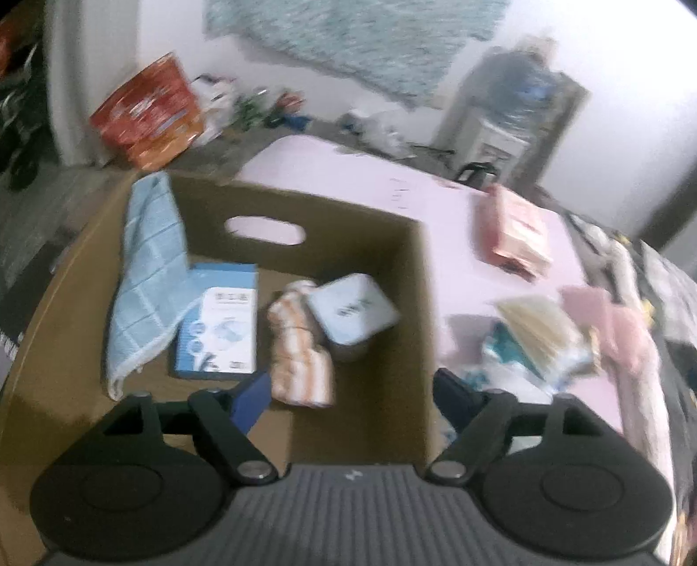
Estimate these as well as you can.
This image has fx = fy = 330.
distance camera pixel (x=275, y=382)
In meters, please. 0.260 m
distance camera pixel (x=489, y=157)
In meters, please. 1.411 m
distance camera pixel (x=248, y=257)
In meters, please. 0.347 m
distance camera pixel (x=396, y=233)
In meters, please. 0.308 m
